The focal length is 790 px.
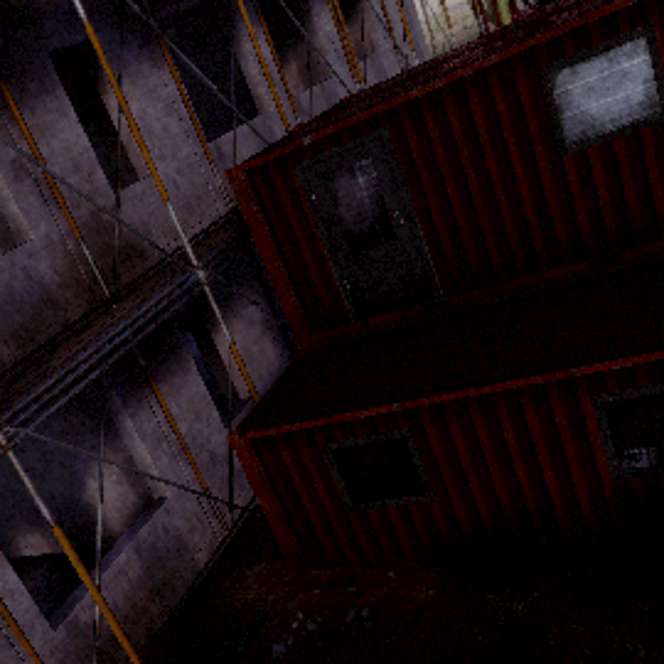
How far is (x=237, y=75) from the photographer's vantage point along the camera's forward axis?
21.5m

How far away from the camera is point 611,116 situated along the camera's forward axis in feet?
30.3

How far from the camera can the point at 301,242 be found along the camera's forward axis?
10.8m

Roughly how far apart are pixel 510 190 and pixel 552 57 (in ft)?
4.53

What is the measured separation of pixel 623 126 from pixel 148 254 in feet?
21.2

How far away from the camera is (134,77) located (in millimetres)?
12805

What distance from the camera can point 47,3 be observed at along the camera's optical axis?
11.4 metres

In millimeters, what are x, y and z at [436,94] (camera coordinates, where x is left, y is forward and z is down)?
(-1066, 9689, -2549)

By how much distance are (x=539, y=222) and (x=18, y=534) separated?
996 cm

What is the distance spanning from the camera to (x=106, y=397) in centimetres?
1066

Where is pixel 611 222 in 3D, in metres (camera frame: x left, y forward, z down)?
(-2.99, 9.61, -1.10)

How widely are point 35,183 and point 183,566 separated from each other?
563cm

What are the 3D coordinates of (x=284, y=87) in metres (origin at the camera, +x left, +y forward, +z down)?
(1.17, 17.61, -4.94)

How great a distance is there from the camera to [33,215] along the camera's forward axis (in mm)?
10053

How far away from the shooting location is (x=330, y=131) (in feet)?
33.3

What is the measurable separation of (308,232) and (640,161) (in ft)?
12.7

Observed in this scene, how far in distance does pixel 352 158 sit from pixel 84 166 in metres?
3.83

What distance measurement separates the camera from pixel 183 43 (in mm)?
21582
